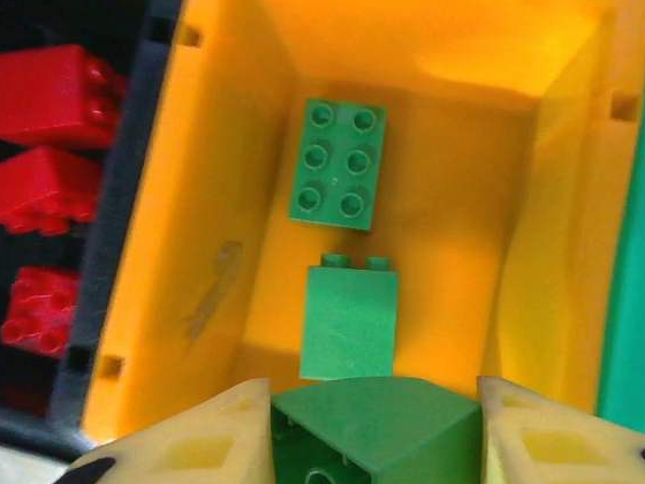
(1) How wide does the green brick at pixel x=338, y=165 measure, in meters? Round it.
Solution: 0.03 meters
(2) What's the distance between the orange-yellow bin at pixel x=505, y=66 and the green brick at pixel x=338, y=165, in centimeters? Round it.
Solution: 7 centimeters
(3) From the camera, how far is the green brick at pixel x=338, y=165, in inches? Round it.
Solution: 7 inches
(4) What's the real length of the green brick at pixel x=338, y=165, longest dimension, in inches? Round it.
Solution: 2 inches
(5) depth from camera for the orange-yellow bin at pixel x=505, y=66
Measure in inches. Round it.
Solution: 6 inches
